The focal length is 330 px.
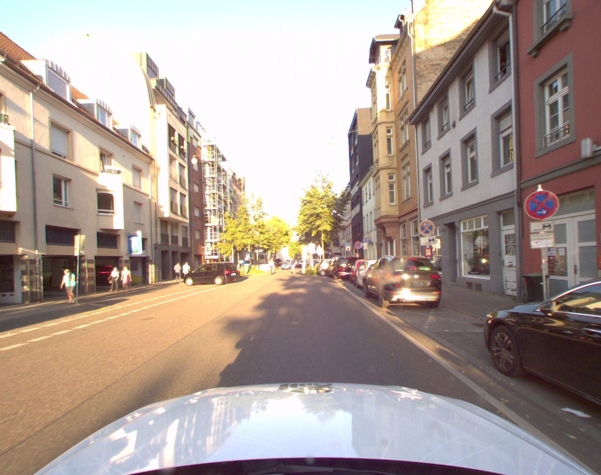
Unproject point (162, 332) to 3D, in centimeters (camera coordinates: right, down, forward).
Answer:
(-314, 214, 731)

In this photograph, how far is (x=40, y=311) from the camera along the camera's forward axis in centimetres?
1314

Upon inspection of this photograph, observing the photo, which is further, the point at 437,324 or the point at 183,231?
the point at 183,231

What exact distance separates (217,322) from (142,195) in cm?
2187

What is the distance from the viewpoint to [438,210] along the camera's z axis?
17152 mm

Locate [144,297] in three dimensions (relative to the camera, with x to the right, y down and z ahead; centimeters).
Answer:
(-827, 318, 1722)

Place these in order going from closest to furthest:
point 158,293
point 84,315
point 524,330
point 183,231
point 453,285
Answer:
point 524,330
point 84,315
point 453,285
point 158,293
point 183,231

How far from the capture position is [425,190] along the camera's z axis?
19.1 metres

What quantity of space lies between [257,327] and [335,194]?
87.0 ft

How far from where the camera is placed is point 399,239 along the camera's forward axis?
2466 centimetres

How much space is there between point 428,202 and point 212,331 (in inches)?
610

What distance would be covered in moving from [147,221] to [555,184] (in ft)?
88.1

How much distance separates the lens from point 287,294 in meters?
14.7

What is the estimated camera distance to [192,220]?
124 feet

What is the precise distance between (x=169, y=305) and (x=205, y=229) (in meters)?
29.4

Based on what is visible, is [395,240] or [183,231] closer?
[395,240]

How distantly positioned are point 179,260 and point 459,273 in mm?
26723

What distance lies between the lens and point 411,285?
383 inches

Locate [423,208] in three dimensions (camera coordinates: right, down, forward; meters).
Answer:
(7.23, -1.65, 19.36)

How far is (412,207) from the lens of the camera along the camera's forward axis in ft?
70.0

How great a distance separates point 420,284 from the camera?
9.64 m

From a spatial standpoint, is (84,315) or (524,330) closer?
(524,330)

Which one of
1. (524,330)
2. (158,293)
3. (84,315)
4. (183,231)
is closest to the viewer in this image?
(524,330)
